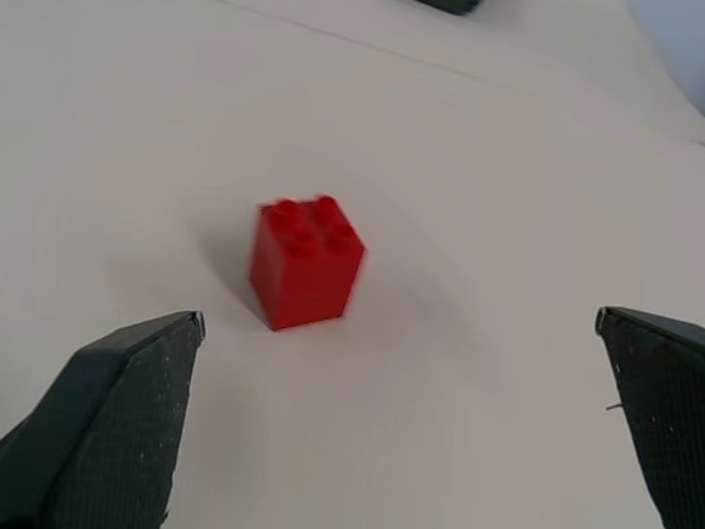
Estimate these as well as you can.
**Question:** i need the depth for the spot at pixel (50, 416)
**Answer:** About 6.4 cm.

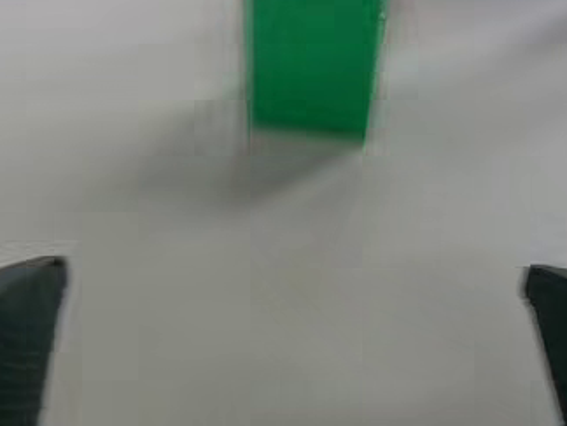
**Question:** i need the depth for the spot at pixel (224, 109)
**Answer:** About 18.4 cm.

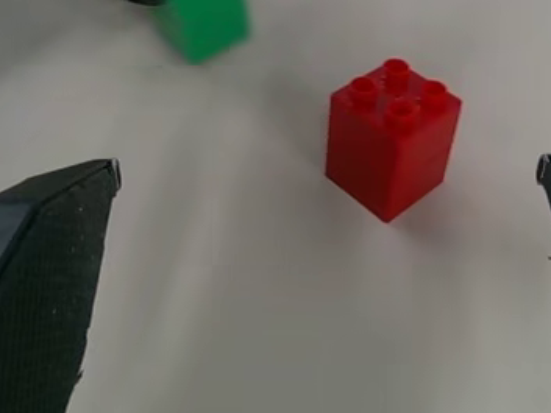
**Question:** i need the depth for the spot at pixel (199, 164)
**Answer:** About 22.4 cm.

